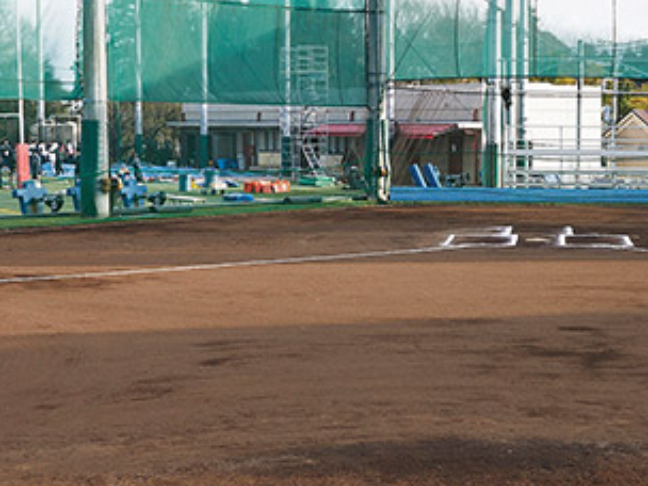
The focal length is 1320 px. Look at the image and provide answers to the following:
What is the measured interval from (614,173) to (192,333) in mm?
24106

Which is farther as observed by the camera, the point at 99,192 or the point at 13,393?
the point at 99,192

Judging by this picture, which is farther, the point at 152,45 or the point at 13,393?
the point at 152,45

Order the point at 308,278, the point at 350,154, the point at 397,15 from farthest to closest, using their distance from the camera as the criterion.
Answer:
the point at 350,154 > the point at 397,15 > the point at 308,278

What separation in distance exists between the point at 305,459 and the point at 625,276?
946 cm

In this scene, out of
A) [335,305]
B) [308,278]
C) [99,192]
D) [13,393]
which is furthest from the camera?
[99,192]

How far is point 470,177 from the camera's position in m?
51.4

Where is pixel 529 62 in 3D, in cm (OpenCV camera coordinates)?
(504, -445, 3237)

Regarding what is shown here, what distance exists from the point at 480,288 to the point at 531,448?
7393mm

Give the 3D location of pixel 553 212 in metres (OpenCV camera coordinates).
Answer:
(5.00, -0.68, 28.72)

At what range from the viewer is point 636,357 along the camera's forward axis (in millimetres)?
9909

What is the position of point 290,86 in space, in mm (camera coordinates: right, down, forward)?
(-720, -3609, 31147)

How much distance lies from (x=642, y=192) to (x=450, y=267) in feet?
54.8

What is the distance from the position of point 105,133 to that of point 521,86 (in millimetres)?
12221

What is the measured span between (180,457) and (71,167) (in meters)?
49.4

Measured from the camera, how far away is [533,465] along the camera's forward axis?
6694 millimetres

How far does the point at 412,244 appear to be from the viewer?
2055 cm

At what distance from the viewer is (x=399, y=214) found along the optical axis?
28.1m

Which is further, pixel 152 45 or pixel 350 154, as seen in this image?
pixel 350 154

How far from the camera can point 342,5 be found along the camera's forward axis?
31.8 meters

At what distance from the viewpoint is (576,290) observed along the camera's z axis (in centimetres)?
1417

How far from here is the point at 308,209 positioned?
30024mm

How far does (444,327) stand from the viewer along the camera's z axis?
1158 cm
